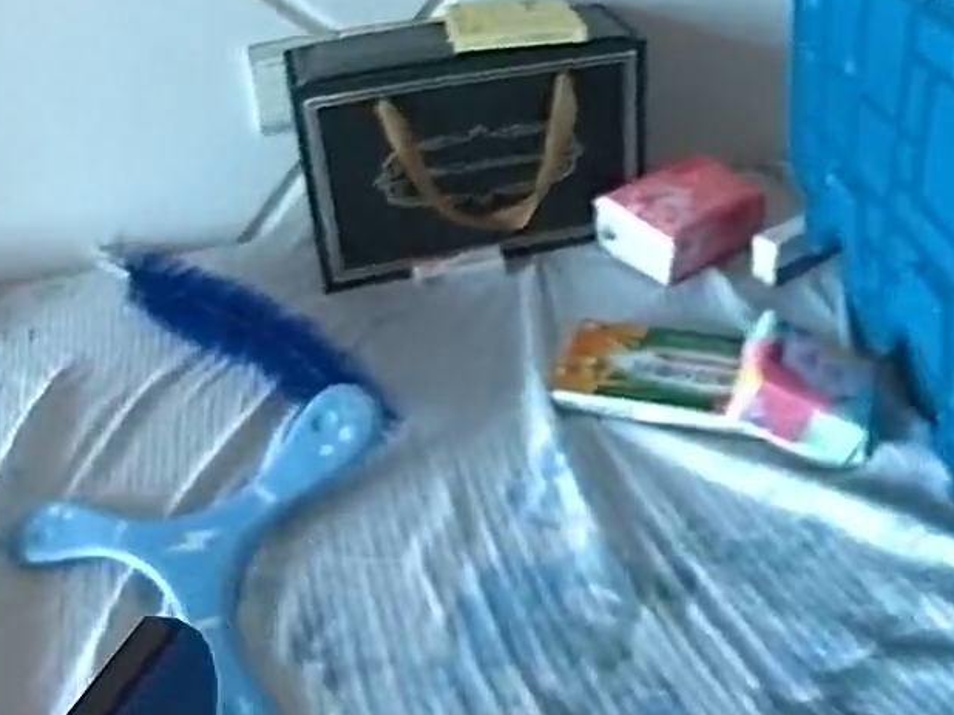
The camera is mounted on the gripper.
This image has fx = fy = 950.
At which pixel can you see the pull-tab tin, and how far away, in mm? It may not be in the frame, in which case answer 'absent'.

absent

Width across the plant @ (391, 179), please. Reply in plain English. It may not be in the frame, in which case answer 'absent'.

absent

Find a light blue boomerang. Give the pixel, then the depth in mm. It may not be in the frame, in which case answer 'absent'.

(223, 532), 518 mm

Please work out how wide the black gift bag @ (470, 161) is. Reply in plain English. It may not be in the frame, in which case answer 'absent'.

The real width of the black gift bag @ (470, 161) is roughly 271 mm.

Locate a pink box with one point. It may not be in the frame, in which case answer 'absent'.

(678, 215)

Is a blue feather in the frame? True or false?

true

